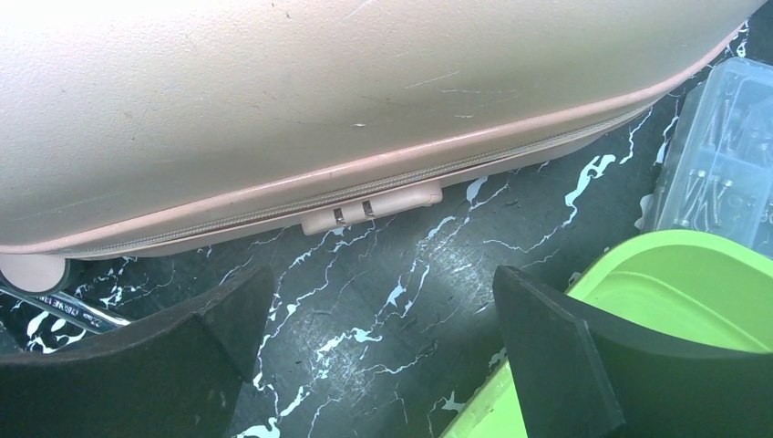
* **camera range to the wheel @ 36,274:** 0.268m
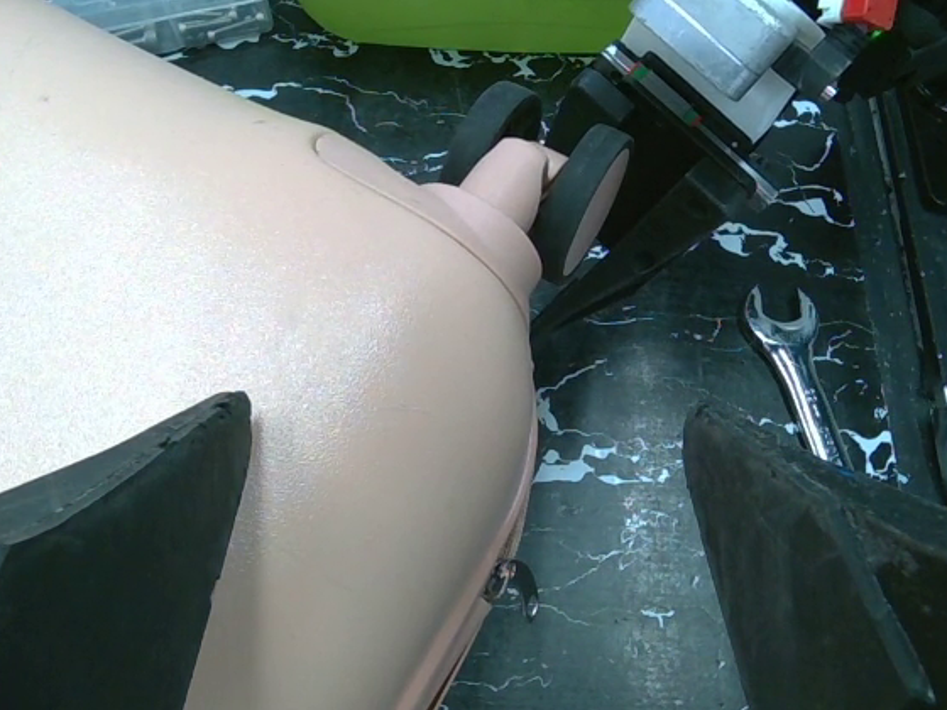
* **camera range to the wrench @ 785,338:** 0.413m
